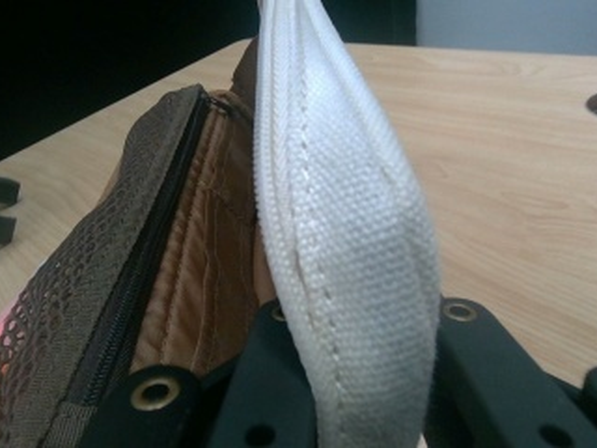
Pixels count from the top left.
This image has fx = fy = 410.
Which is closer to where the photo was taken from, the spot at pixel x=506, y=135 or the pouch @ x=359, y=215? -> the pouch @ x=359, y=215
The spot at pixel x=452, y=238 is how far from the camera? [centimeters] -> about 22.9 cm
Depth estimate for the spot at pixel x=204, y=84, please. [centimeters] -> about 53.6 cm
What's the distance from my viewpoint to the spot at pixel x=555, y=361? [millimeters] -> about 164 mm
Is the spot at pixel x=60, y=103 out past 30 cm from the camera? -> yep
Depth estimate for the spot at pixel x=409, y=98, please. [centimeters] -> about 37.3 cm
